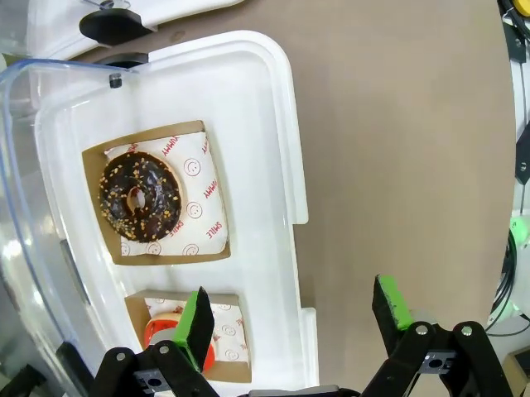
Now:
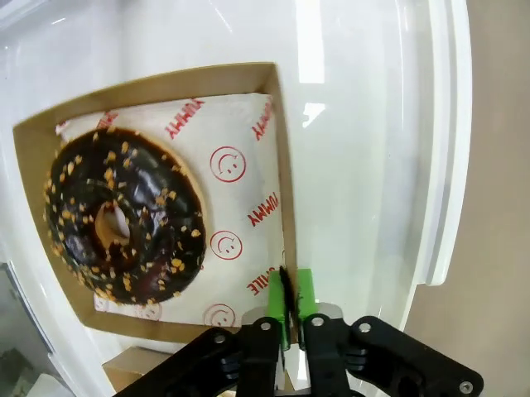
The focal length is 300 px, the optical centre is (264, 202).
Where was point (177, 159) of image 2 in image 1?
[167, 164]
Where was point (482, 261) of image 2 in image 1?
[355, 218]
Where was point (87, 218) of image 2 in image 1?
[123, 195]
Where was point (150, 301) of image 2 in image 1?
[153, 236]
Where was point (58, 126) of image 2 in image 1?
[105, 151]
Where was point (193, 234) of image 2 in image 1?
[174, 198]
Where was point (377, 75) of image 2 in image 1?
[258, 116]
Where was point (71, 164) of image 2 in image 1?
[116, 168]
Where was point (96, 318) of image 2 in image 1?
[123, 258]
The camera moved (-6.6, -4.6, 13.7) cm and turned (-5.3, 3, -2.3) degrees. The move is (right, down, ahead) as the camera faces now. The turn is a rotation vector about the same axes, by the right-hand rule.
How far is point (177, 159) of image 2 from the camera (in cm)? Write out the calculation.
Same point in image 1: (167, 164)
Lens distortion: small
Corrected for the turn = (167, 164) rotated by (5.3, -3, 2.3) degrees = (150, 130)
Parallax in y = 130 − 159 = -29 px
Pixels from centre = 130 − 202 = -72 px
Depth = (focal length × move down − pixels from centre × move ahead) ÷ parallax = (300 × (-4.6) − (-72) × 13.7) ÷ (-29) = (-1380 − (-986.4)) ÷ (-29) = -393.6 ÷ (-29) = 13.6 cm
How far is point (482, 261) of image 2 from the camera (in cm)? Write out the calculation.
Same point in image 1: (355, 218)
Lens distortion: too large to triangulate
Estimated depth ≈ 15.5 cm
